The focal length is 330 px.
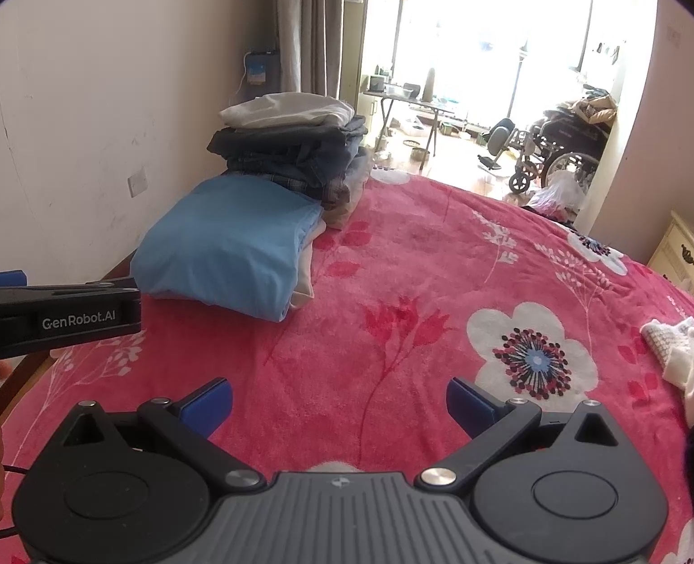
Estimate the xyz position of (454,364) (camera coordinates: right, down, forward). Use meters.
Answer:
(0.116, 0.088, 0.340)

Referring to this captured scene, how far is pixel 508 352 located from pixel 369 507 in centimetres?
36.8

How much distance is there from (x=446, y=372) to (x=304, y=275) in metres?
0.187

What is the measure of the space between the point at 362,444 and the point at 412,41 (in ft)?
9.306

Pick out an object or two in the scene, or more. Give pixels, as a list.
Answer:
- crumpled white knitted cloth (677, 352)

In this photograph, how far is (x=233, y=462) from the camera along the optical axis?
0.059 metres

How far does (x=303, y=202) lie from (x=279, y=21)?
46.71 inches

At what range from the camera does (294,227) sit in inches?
15.45

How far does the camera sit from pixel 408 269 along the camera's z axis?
0.456 metres

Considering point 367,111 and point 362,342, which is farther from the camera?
point 367,111

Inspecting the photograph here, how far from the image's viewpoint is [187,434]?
0.219 ft

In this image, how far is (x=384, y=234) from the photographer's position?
0.514 metres

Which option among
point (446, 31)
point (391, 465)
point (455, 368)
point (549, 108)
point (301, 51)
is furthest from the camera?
point (446, 31)

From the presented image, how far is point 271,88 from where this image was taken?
1.228 m

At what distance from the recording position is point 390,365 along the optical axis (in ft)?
1.089

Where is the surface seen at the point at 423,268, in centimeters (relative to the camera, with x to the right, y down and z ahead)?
(10.7, -1.9, 46.3)

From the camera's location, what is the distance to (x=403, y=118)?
263.2cm

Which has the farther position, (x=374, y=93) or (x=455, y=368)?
(x=374, y=93)
